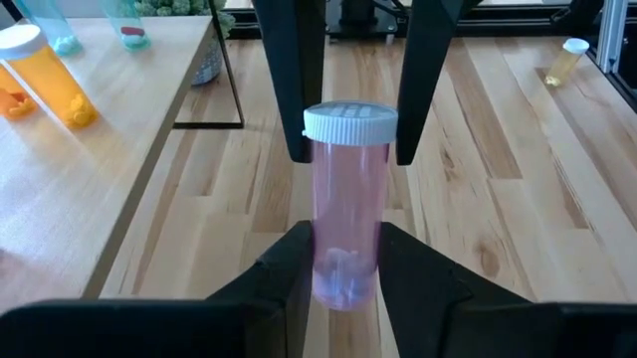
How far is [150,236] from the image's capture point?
1.098 feet

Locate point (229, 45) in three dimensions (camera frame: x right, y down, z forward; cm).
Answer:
(-15.7, -23.5, 55.2)

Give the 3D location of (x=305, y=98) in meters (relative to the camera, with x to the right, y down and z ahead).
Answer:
(-0.005, -0.025, 0.097)

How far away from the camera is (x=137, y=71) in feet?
0.855

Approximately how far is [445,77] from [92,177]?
46.1cm

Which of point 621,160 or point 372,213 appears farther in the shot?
point 621,160

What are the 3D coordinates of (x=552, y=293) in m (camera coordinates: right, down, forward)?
(0.209, 0.101, 0.286)

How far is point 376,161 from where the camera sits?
0.089 meters

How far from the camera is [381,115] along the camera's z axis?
8.5cm

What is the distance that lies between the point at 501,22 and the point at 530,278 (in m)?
0.447

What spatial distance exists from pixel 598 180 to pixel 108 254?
1.533 ft

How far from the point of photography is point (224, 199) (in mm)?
360

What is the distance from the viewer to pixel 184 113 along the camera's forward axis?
17.70 inches

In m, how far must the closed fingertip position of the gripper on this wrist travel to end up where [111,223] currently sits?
0.140

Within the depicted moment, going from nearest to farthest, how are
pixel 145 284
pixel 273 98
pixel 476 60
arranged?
1. pixel 145 284
2. pixel 273 98
3. pixel 476 60

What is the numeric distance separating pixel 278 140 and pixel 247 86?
12.9cm

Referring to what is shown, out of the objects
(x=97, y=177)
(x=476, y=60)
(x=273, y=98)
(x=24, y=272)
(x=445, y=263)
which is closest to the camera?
(x=445, y=263)

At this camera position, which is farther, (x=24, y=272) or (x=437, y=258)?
(x=24, y=272)

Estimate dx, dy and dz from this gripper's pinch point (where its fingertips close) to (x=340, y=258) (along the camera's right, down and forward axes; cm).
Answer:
(-0.4, 0.4, -1.1)

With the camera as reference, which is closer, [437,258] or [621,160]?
[437,258]

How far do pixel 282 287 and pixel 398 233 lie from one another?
0.045 m

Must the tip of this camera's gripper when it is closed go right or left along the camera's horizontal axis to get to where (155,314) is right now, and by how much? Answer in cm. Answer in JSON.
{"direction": "left", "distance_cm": 2.8}

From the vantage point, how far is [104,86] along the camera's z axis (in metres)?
0.249

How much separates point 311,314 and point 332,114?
240 mm

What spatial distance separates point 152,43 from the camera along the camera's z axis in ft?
0.938

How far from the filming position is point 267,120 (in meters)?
0.435

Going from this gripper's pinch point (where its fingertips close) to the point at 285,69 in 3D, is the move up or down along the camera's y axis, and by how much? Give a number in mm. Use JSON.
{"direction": "up", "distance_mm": 52}
